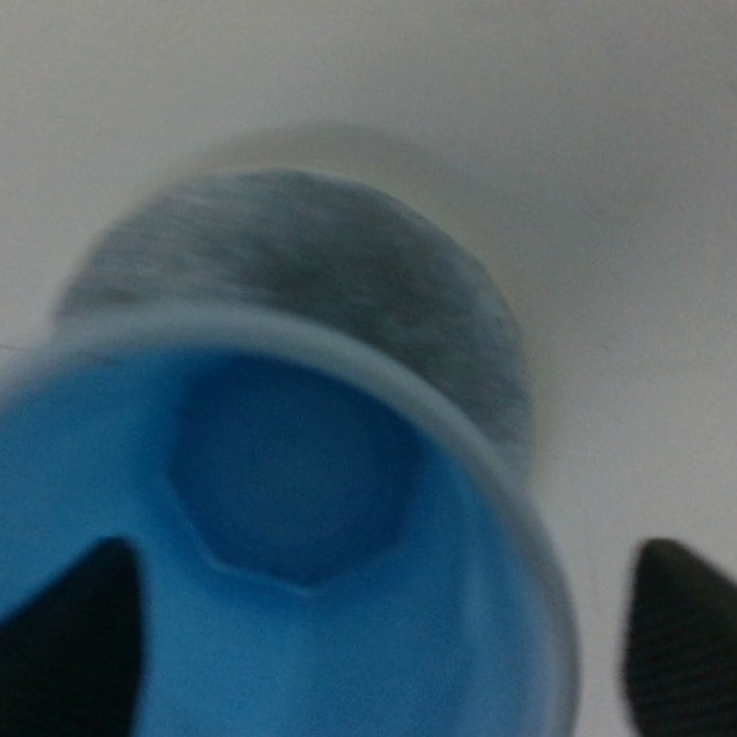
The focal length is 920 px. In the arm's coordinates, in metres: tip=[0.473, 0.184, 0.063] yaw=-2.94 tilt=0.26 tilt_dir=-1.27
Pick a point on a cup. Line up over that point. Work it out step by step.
Cup: pixel (289, 492)
Where the gripper would land: (369, 528)
Offset right in the picture ≈ -0.014 m
Offset up in the picture ≈ 0.007 m
Picture right, in the arm's axes = (cos(yaw), sin(yaw)) = (cos(-2.94), sin(-2.94)) = (-0.980, -0.200)
Picture up, in the arm's axes = (-sin(yaw), cos(yaw)) = (0.200, -0.980)
Move = offset right · picture right + offset up · picture up = -0.014 · (-0.980, -0.200) + 0.007 · (0.200, -0.980) = (0.015, -0.004) m
Goal = tip + move = (0.473, 0.184) + (0.015, -0.004) = (0.488, 0.180) m
Distance to move = √(0.015² + (-0.004)²) = 0.016 m
Lined up before the move (within 0.02 m)? 0.016 < 0.02, so yes
